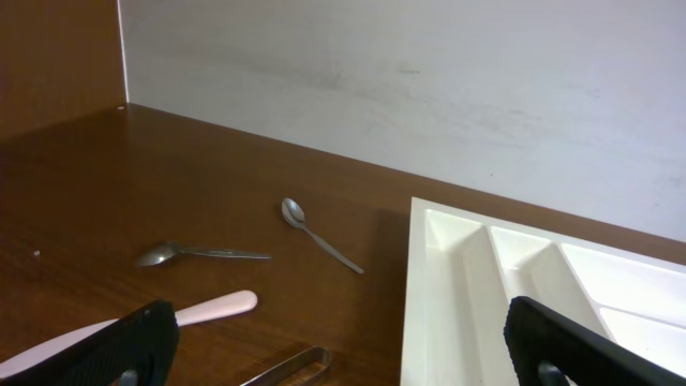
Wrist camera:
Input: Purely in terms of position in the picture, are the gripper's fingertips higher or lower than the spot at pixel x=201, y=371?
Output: higher
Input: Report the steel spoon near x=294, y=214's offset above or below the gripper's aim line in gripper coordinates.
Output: down: 145 mm
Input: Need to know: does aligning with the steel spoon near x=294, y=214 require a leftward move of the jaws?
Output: yes
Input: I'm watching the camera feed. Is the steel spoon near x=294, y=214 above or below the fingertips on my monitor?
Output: above
